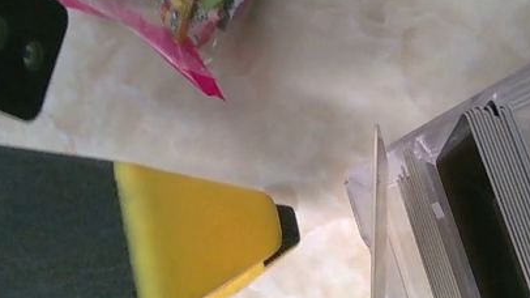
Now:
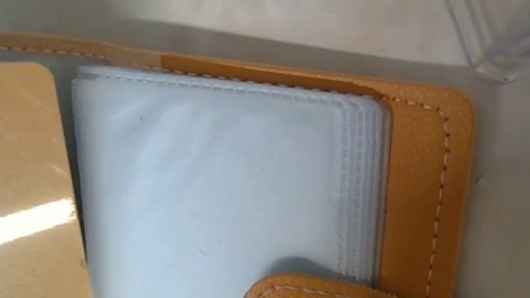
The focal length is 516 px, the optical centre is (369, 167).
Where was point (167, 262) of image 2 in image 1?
out of view
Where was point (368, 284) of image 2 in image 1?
out of view
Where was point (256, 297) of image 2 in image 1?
out of view
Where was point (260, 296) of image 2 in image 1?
out of view
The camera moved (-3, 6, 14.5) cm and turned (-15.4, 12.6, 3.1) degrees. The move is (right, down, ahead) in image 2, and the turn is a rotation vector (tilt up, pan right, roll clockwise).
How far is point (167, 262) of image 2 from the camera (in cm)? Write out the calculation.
Same point in image 1: out of view, so can't triangulate
Depth ≈ 9.6 cm
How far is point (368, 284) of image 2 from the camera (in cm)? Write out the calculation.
Same point in image 1: out of view, so can't triangulate
Depth ≈ 8.9 cm
